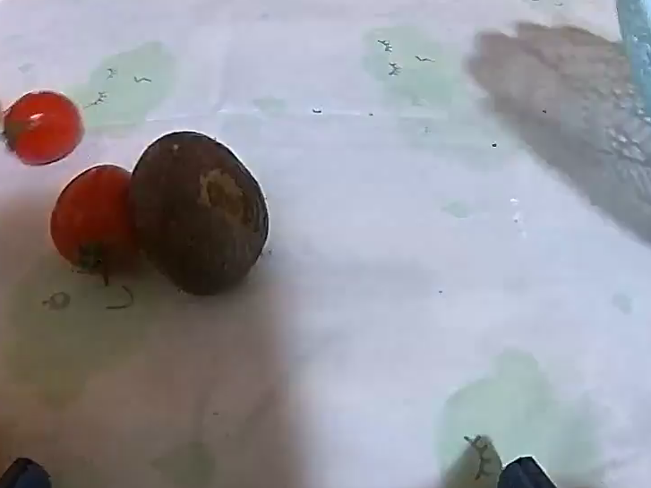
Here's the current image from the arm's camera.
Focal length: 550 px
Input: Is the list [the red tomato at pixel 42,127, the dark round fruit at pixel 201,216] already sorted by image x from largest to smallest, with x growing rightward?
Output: no
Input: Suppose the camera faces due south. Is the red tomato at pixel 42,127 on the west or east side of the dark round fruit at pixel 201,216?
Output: east
